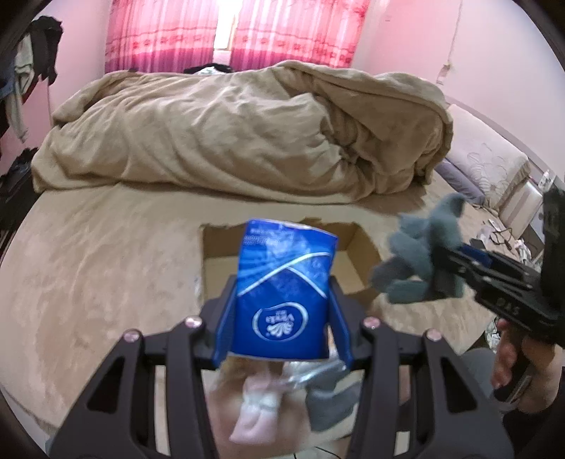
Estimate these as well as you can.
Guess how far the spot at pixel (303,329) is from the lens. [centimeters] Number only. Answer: 9.6
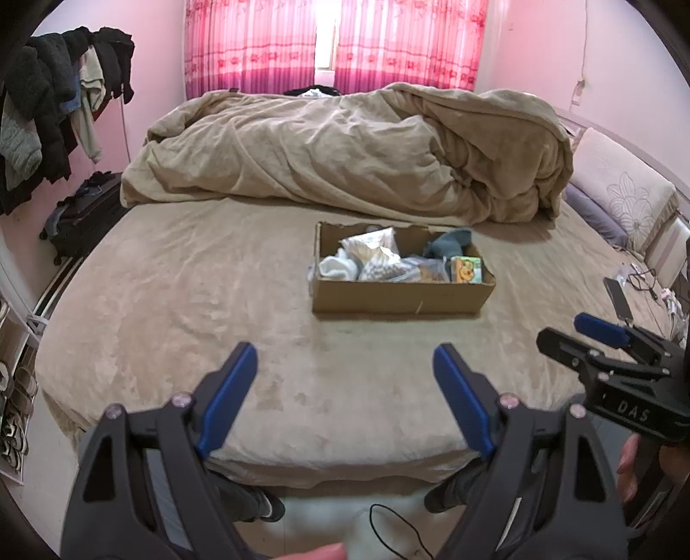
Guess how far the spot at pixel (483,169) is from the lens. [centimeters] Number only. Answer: 52.6
